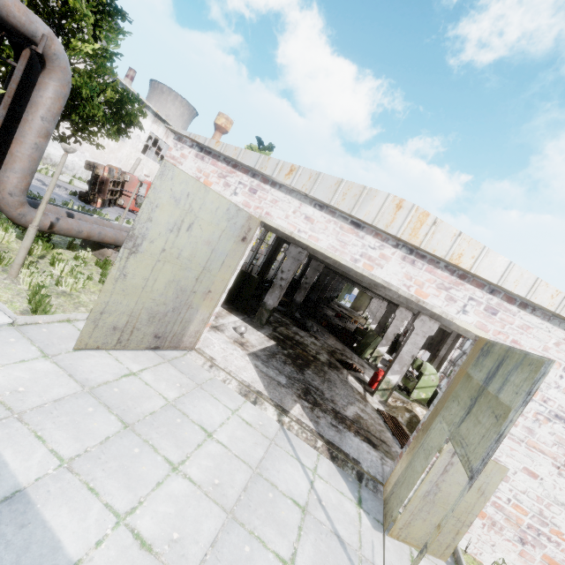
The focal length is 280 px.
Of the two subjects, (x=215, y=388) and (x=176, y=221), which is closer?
(x=176, y=221)

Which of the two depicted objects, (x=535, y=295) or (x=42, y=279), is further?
(x=42, y=279)

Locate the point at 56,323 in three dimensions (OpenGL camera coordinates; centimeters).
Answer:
(-469, -85, -585)

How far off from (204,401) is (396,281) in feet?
16.1

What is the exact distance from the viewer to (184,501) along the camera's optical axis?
3.79 metres

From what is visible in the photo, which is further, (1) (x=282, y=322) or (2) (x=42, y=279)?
(1) (x=282, y=322)

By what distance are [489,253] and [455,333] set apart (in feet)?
40.7

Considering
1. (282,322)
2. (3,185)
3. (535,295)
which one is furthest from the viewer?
(282,322)

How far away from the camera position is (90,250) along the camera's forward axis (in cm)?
984

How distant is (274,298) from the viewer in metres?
12.7

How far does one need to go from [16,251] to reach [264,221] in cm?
702

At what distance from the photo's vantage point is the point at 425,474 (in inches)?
237

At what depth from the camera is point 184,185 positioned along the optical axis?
17.4 feet

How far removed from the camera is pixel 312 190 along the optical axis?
6598 mm

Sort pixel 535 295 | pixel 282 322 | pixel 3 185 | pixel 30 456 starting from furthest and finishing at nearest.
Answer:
1. pixel 282 322
2. pixel 3 185
3. pixel 535 295
4. pixel 30 456

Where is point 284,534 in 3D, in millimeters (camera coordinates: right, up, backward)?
(32, -3645, -4086)

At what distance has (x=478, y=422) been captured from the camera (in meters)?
4.06

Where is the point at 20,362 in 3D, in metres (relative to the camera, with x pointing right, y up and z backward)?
(-4.19, -1.28, -4.52)

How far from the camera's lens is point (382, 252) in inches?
251

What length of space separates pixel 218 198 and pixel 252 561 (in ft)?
19.3

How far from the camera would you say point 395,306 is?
74.0ft

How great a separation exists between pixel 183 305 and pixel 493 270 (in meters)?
6.61

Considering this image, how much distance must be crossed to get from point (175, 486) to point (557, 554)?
23.8 feet
